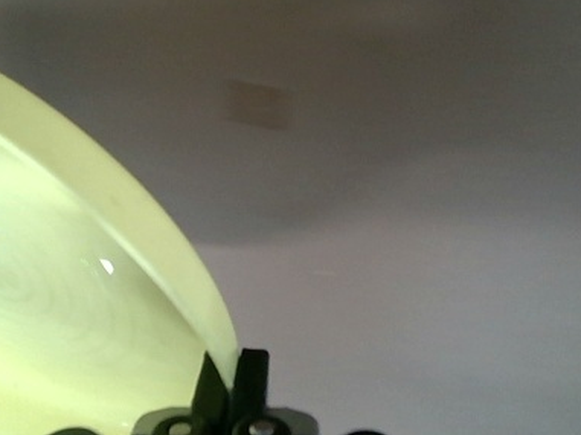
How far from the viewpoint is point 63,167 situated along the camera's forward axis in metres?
0.11

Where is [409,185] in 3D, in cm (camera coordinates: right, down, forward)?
(5.6, -1.6, 28.0)

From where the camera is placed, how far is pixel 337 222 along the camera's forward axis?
12.14 inches

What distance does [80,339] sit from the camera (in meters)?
0.19

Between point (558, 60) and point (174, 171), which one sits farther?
point (174, 171)

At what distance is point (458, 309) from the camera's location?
331 mm

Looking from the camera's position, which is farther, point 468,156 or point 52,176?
point 468,156

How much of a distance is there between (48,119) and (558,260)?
9.94 inches

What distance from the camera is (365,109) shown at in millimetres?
257

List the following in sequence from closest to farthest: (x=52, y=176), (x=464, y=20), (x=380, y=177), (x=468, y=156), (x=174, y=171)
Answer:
(x=52, y=176) < (x=464, y=20) < (x=468, y=156) < (x=380, y=177) < (x=174, y=171)

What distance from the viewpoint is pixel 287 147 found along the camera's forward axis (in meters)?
0.28

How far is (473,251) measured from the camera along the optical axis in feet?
0.98

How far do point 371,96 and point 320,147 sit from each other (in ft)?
0.12

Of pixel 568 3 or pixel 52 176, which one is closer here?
pixel 52 176

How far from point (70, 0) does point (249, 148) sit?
0.348 ft

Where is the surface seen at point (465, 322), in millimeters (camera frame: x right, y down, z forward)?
(98, 58, 337)

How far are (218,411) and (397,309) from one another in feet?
0.74

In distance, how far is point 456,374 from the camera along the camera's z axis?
372 millimetres

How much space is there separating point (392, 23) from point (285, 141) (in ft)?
0.26

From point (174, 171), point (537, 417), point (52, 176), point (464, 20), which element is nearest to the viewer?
point (52, 176)

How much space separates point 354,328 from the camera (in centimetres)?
36.6

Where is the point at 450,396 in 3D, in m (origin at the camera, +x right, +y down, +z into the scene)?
(0.102, 0.113, 0.389)

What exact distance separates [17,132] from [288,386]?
1.164ft
